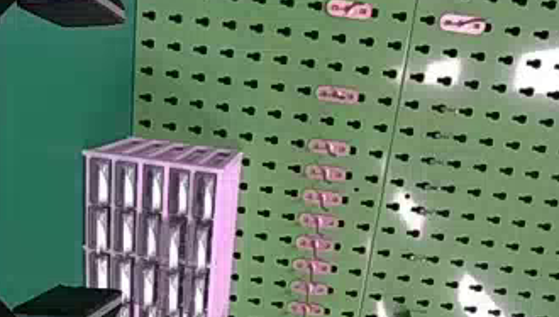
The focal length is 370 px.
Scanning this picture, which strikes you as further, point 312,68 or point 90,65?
point 312,68

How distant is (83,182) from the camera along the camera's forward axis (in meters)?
0.59

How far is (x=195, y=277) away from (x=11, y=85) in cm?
35.4

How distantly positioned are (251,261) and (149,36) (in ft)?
1.58

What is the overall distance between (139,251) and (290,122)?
0.34 meters

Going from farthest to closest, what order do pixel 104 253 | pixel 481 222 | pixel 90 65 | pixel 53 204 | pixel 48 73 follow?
pixel 481 222
pixel 104 253
pixel 90 65
pixel 53 204
pixel 48 73

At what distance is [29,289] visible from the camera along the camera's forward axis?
50.6 cm

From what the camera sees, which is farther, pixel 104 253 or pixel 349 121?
pixel 349 121

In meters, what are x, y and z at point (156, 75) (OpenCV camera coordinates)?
(-0.230, -0.157, 0.697)

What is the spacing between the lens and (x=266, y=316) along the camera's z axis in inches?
30.84

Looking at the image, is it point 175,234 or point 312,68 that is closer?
point 175,234

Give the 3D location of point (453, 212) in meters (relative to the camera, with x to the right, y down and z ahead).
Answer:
(0.338, 0.105, 0.694)

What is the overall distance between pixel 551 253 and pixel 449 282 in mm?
204

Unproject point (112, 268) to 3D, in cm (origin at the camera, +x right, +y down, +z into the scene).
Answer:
(-27.1, 17.9, 60.9)

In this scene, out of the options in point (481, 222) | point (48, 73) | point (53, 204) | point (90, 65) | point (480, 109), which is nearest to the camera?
point (48, 73)

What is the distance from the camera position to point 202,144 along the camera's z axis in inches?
28.23

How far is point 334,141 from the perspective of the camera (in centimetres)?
69.0

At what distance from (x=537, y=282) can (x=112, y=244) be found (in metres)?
0.80

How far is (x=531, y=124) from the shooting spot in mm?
645

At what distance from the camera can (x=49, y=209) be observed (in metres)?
0.53

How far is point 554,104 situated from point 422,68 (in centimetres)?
25.0

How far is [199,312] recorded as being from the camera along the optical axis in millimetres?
587

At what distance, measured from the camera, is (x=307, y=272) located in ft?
2.46
